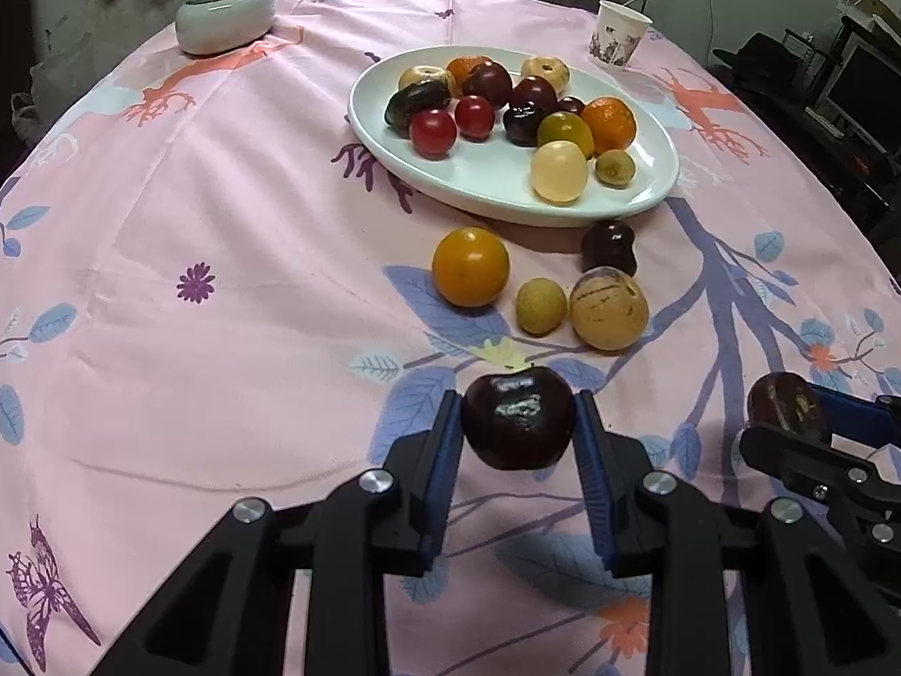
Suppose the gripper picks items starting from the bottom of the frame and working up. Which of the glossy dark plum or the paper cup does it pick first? the glossy dark plum
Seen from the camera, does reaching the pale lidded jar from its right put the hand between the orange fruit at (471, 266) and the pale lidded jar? yes
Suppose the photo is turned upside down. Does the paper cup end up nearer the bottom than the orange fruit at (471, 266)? yes
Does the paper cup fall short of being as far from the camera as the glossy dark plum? no
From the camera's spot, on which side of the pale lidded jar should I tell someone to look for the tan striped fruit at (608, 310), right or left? right
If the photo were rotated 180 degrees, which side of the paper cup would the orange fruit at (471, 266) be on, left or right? right
